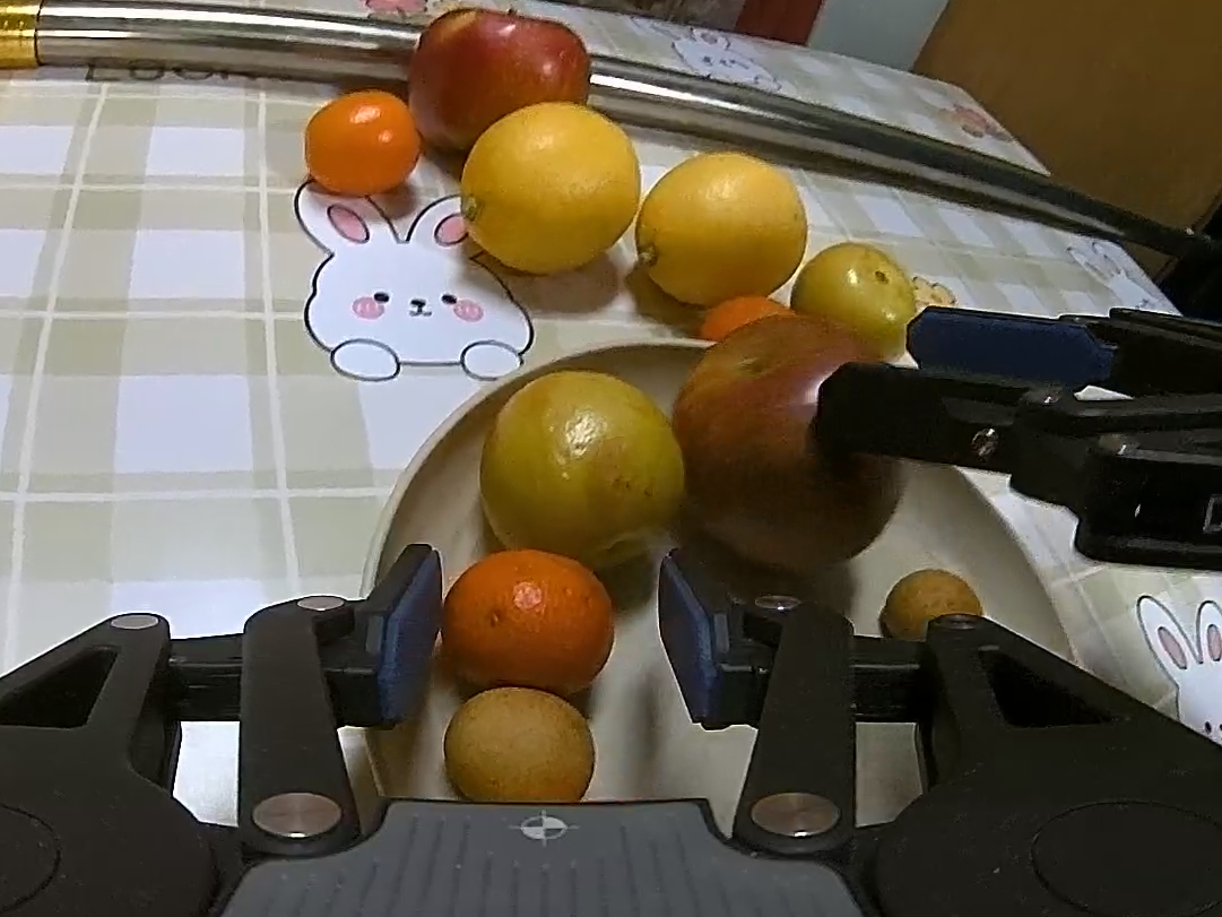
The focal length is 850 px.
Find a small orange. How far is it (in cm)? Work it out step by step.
Pixel: (363, 145)
Opposite edges: (304, 143), (419, 143)
Apparent span = 419 - 304 = 115 px
Physical span ≈ 3.9 cm
Distance = focal length * physical span / apparent span = 850 * 3.9 / 115 = 28.8 cm
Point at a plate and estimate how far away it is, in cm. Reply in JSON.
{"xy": [651, 752], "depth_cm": 17.5}
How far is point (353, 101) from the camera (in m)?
0.271
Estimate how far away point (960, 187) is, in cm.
45.7
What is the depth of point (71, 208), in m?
0.241
